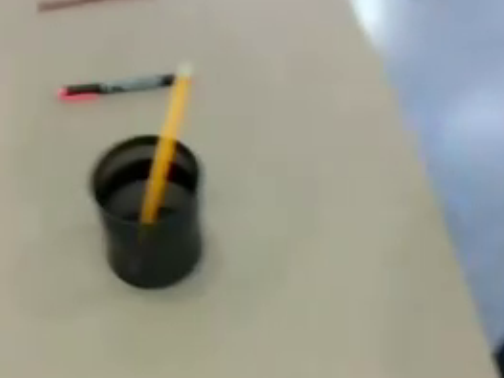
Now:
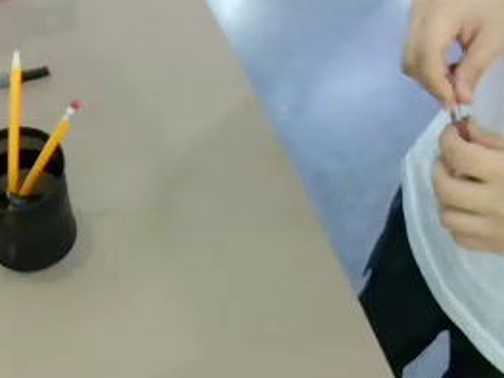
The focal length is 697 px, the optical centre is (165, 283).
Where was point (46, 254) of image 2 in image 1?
[169, 271]
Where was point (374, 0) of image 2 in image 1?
out of view
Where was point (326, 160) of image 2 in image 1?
[456, 196]
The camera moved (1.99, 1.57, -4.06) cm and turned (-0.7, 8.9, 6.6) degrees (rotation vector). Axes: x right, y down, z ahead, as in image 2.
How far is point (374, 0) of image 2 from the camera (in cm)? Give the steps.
In image 1: out of view, so can't triangulate
Depth ≈ 221.4 cm
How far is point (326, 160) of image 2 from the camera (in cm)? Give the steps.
In image 1: (456, 196)
Lens distortion: too large to triangulate
Depth ≈ 186.3 cm
